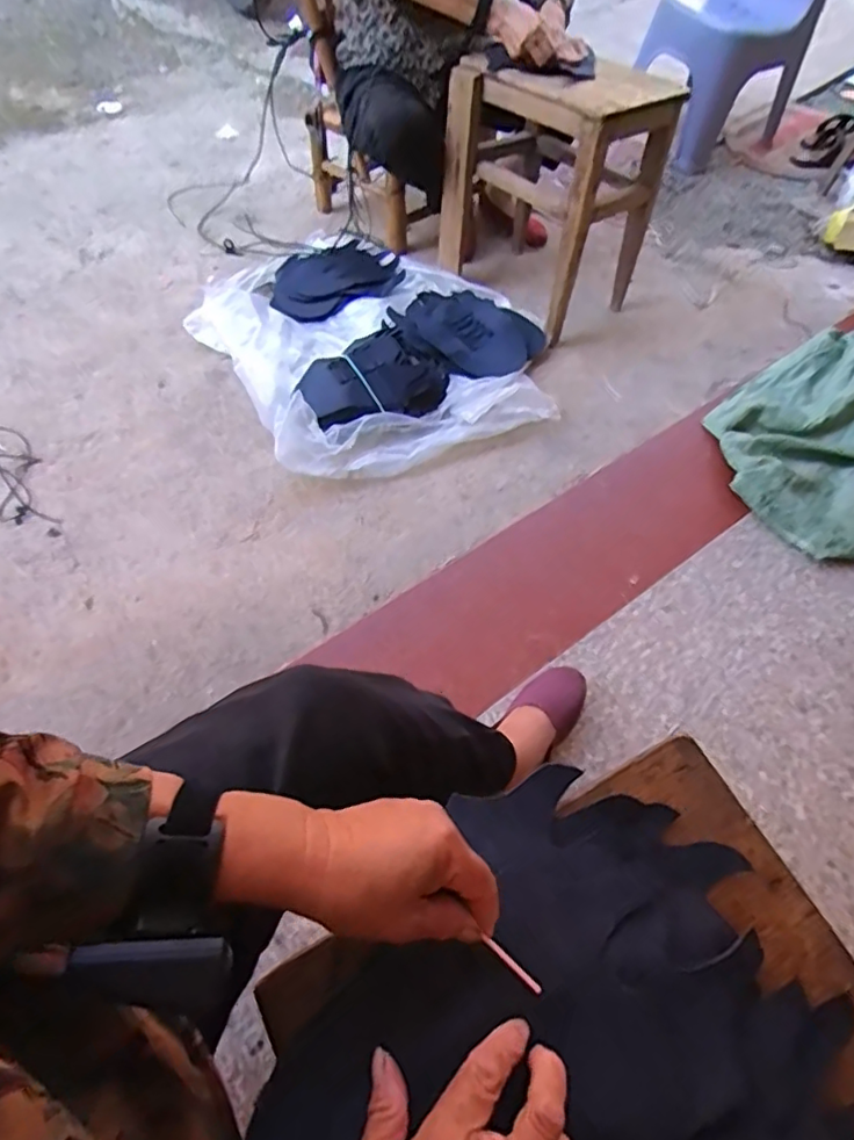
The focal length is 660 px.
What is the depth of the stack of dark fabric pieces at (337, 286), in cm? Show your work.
Edge pixels: (270, 303), (403, 271)
Physical size ≈ 32.2 cm
Size in the image = √((403 - 270)² + (303 - 271)²) = 137 px
Distance from the camera = focal length × physical size / size in the image = 660 × 32.2 / 137 = 155.1 cm
